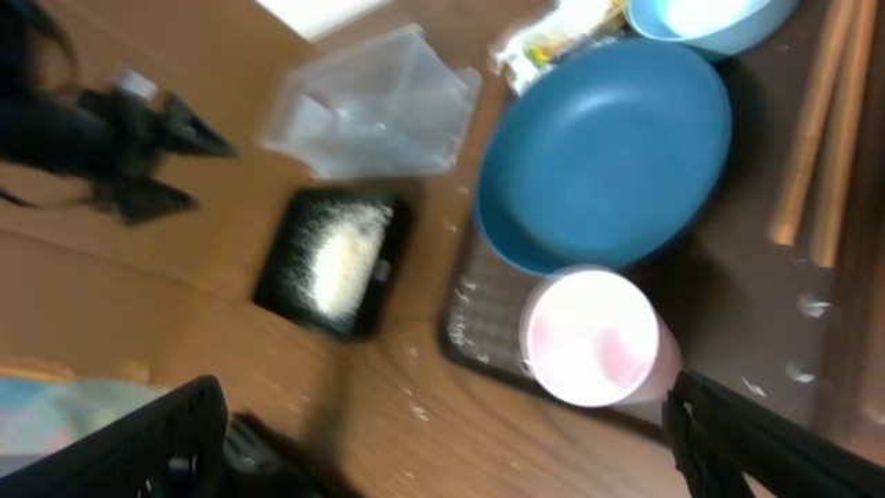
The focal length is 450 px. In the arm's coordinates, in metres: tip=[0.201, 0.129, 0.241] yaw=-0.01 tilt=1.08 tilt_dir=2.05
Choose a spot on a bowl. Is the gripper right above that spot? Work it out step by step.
Bowl: at (721, 26)
Where the gripper would land: (719, 452)
Offset right in the image ~ 0.075 m
Offset up in the image ~ 0.268 m
Image right, in the arm's axes = (cos(yaw), sin(yaw)) = (cos(-0.01), sin(-0.01)) = (1.000, -0.010)
Image up, in the arm's axes = (-sin(yaw), cos(yaw)) = (0.010, 1.000)
Move = offset right * image right + offset up * image up = 0.075 * (1.000, -0.010) + 0.268 * (0.010, 1.000) = (0.078, 0.267) m
Goal = tip + move = (0.201, 0.129) + (0.078, 0.267) = (0.279, 0.396) m
Length of the move = sqrt(0.078**2 + 0.267**2) = 0.278 m
Lined up (within 0.02 m)? 0.278 >= 0.02, so no
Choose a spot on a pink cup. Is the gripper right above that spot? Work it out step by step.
Pink cup: at (600, 347)
Where the gripper would land: (719, 452)
Offset right in the image ~ -0.049 m
Offset up in the image ~ 0.064 m
Image right, in the arm's axes = (cos(yaw), sin(yaw)) = (cos(-0.01), sin(-0.01)) = (1.000, -0.010)
Image up, in the arm's axes = (-sin(yaw), cos(yaw)) = (0.010, 1.000)
Move = offset right * image right + offset up * image up = -0.049 * (1.000, -0.010) + 0.064 * (0.010, 1.000) = (-0.048, 0.064) m
Goal = tip + move = (0.201, 0.129) + (-0.048, 0.064) = (0.153, 0.193) m
Length of the move = sqrt((-0.048)**2 + 0.064**2) = 0.080 m
Lined up (within 0.02 m)? 0.080 >= 0.02, so no
